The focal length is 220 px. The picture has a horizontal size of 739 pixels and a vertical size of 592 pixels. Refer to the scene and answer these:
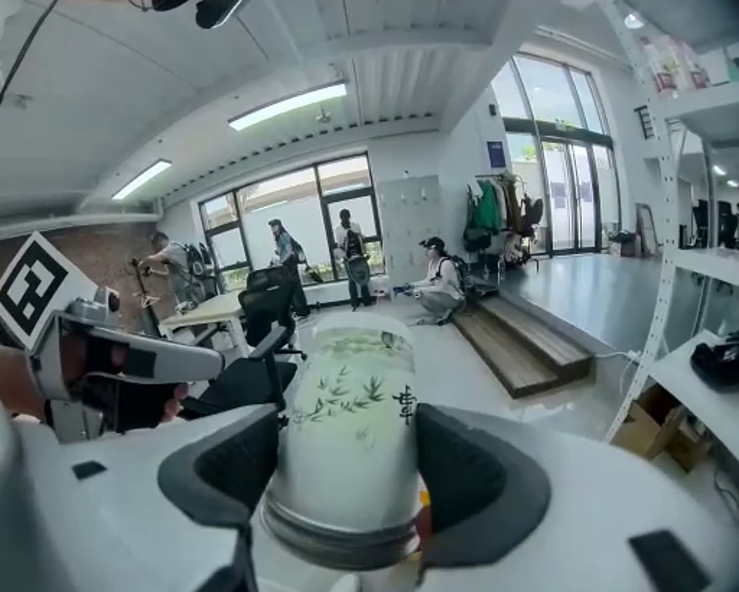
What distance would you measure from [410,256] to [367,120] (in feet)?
7.453

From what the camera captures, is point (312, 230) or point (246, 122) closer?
point (246, 122)

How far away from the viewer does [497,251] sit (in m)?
3.485

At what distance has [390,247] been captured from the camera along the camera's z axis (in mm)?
3270

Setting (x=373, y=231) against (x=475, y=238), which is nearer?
(x=475, y=238)

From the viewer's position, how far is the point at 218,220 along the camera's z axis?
380.7 cm

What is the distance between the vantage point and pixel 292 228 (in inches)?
152.34

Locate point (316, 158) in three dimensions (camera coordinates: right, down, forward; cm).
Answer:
(-85.7, -237.7, 332.1)

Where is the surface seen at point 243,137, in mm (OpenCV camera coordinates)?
(-1789, -2356, 2482)

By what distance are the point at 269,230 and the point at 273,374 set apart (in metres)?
3.691

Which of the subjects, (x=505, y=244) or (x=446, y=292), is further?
(x=505, y=244)

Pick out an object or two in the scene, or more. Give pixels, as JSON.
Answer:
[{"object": "cup", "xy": [350, 429]}]

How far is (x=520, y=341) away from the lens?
5.592 ft

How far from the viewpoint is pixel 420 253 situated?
3288mm

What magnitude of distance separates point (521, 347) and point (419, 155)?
3236 millimetres

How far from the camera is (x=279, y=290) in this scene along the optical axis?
66.68 inches

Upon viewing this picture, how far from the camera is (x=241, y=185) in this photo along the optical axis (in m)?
3.582

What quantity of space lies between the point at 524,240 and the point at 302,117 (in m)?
4.018
